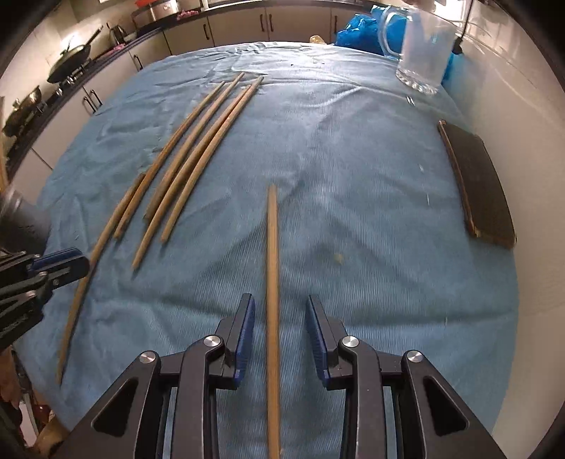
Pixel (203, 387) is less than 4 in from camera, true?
Yes
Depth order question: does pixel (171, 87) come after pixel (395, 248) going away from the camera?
Yes
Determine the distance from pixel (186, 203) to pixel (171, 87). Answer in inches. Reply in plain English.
The vector from pixel (186, 203) to pixel (171, 87) has a length of 10.4 in.
